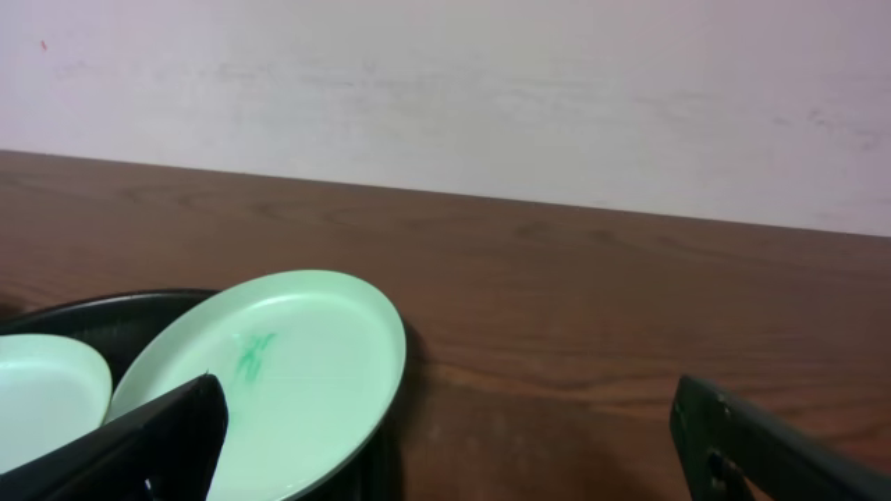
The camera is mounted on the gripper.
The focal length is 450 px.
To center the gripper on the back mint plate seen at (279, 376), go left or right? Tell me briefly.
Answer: Should be left.
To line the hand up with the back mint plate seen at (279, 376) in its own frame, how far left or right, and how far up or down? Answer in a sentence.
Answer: Move the gripper 108 mm to the left and 129 mm down.
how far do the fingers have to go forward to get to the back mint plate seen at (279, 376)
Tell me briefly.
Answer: Estimated 162 mm.
